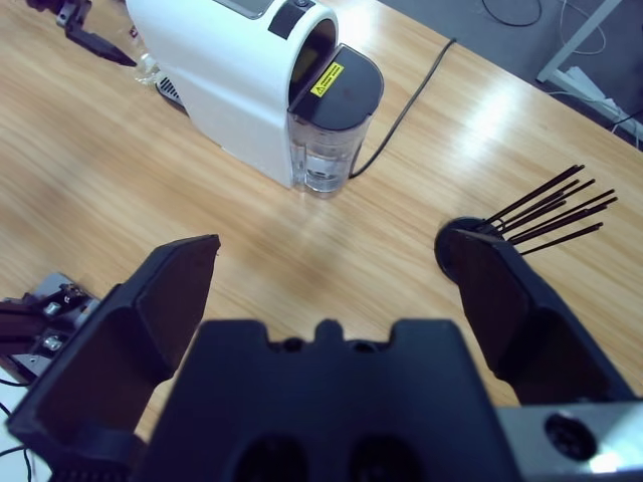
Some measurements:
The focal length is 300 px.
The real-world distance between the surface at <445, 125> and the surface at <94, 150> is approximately 55.3cm.
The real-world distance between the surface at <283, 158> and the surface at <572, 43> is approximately 169.3cm.
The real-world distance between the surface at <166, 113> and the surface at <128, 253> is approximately 22.7cm.
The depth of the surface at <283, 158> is 37.2cm.
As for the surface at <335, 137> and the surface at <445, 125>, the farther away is the surface at <445, 125>.
